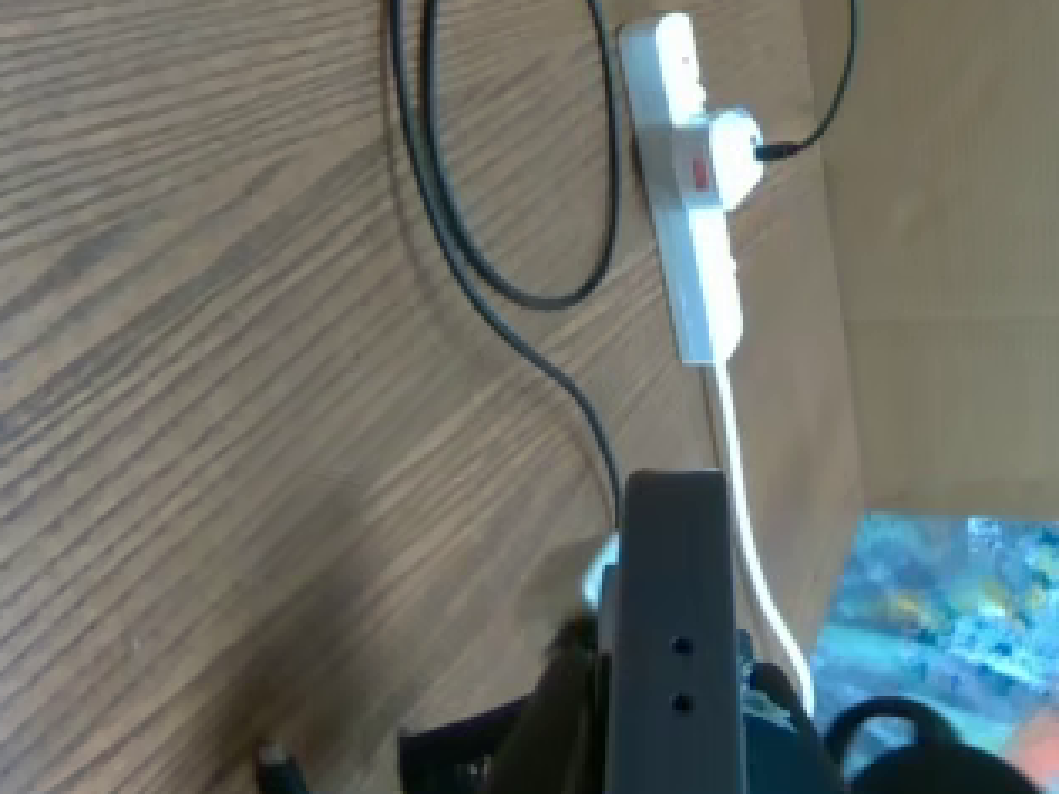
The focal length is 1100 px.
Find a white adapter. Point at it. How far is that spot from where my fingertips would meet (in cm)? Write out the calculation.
Where the fingertips would meet: pixel (674, 708), depth ≈ 9.5 cm
White adapter: pixel (700, 166), depth ≈ 59.7 cm
Ahead = object depth - fingertip depth = 59.7 - 9.5 = 50.2 cm
Right of the fingertips ≈ 0.9 cm
Down from the fingertips ≈ -11.8 cm
Total distance = √(ahead² + right² + down²) = √(50.2² + 0.9² + (-11.8)²) = 51.6 cm
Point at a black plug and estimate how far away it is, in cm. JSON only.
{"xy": [284, 788], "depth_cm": 33.9}
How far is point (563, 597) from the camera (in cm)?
52.2
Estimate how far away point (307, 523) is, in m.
0.36
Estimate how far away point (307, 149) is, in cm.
36.5
